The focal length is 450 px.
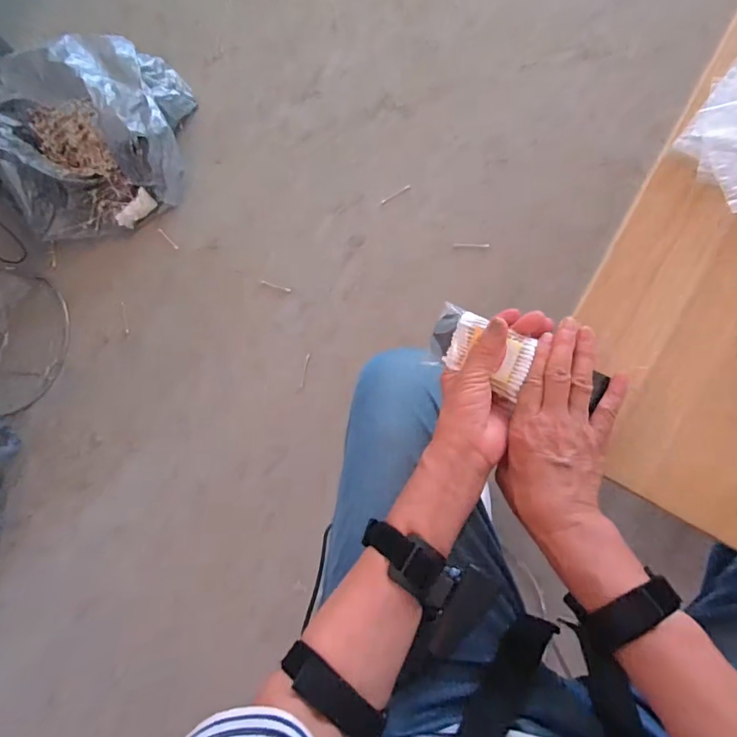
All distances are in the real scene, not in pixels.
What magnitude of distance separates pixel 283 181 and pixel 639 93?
759 millimetres

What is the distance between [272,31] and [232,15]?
0.101 m

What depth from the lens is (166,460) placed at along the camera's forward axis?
3.204ft

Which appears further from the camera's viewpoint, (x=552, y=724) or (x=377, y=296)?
(x=377, y=296)

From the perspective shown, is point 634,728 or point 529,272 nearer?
point 634,728

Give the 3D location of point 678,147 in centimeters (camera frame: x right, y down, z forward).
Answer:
(28.5, -20.4, 39.8)

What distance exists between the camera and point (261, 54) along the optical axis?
3.287 feet

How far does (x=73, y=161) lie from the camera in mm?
994

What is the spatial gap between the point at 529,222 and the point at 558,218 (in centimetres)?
5.7

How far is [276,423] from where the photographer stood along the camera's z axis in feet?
3.109

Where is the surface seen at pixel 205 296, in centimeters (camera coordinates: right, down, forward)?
(-36.1, -16.1, 98.8)

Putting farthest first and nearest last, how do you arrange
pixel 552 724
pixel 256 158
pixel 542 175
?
1. pixel 256 158
2. pixel 542 175
3. pixel 552 724

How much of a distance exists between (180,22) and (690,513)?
1331mm

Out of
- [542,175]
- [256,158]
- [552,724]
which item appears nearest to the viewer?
[552,724]

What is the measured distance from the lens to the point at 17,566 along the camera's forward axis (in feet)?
3.294

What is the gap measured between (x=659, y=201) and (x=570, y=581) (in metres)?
0.340

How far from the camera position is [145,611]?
101.7 centimetres

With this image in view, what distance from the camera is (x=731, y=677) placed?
0.273 m

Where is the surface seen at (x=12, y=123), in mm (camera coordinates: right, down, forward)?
(-771, -532, 948)

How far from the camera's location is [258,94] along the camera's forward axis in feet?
3.267

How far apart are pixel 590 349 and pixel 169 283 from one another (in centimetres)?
90.4

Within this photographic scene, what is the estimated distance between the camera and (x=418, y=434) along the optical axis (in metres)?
0.449

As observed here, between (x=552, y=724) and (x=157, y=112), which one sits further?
(x=157, y=112)
